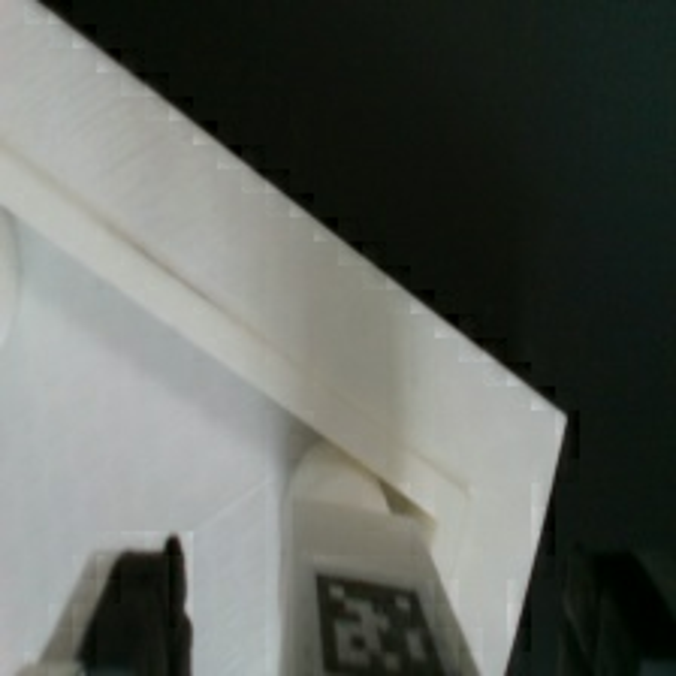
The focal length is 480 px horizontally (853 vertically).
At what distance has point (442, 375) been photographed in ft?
0.389

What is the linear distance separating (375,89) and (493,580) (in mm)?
84

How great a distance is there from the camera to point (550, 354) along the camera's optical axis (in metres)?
0.151

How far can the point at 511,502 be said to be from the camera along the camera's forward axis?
0.122 metres

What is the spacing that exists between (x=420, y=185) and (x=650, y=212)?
7.4 centimetres

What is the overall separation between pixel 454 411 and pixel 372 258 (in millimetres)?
39

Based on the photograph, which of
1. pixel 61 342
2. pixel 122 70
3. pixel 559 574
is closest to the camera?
pixel 122 70

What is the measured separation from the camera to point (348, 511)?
112mm

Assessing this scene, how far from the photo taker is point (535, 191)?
0.482ft

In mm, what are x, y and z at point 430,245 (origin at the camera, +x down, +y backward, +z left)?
(-15, -145, -26)

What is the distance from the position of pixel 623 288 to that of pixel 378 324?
88 mm

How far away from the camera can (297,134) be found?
13.9 centimetres

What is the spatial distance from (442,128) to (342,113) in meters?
0.030

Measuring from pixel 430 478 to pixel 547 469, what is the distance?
3.1 centimetres

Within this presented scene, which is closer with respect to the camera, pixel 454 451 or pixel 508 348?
pixel 454 451

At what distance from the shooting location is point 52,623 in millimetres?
139

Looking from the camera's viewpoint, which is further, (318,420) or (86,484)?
(86,484)

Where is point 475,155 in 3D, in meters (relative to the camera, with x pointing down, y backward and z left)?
(-0.030, -0.144, -0.040)

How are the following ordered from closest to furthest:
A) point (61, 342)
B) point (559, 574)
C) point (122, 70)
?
point (122, 70) < point (61, 342) < point (559, 574)

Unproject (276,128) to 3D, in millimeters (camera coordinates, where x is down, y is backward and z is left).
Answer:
(-33, -138, 19)

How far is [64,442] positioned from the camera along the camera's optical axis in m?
0.136

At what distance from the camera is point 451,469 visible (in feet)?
0.395
